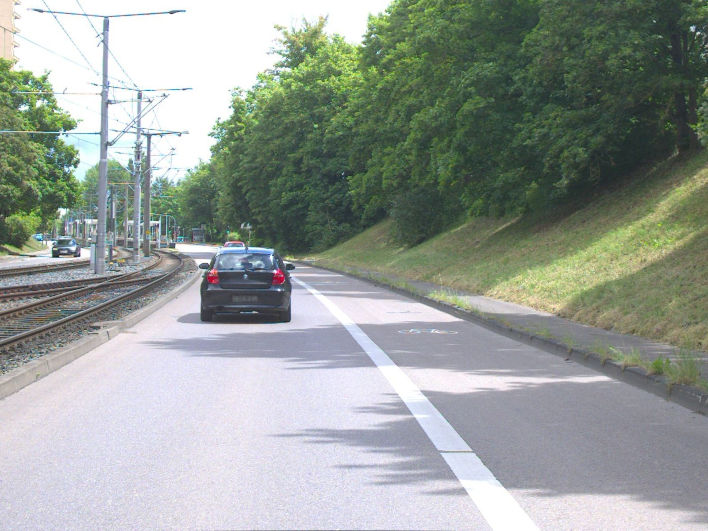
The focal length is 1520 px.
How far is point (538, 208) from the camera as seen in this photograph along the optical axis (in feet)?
174

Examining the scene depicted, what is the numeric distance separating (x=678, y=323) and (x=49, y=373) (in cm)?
963

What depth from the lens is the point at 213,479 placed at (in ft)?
31.9

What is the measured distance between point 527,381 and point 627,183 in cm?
3560

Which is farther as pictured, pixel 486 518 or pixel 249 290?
pixel 249 290

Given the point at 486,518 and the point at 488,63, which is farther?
the point at 488,63

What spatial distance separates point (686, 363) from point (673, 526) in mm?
9213

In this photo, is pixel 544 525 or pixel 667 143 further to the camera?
pixel 667 143

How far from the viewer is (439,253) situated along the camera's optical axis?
210 feet

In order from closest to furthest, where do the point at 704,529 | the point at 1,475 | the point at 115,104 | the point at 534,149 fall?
1. the point at 704,529
2. the point at 1,475
3. the point at 534,149
4. the point at 115,104

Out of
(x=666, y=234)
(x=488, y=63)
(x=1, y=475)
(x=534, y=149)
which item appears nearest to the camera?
(x=1, y=475)

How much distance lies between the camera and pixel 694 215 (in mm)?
35067

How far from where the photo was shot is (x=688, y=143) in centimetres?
4939

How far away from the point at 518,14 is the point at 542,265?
15.3 m

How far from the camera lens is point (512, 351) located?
21.6m

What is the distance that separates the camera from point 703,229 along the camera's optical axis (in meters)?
31.5

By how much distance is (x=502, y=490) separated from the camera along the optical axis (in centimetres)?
942

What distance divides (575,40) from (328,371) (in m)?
27.6

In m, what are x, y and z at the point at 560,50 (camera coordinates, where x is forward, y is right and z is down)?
(43.61, 5.94, -6.13)

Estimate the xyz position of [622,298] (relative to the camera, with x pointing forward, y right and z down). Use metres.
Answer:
(26.78, 4.72, 0.58)

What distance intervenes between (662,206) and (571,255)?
105 inches

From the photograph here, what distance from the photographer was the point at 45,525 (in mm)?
8122

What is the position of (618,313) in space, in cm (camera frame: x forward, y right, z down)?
(2562, 445, 79)
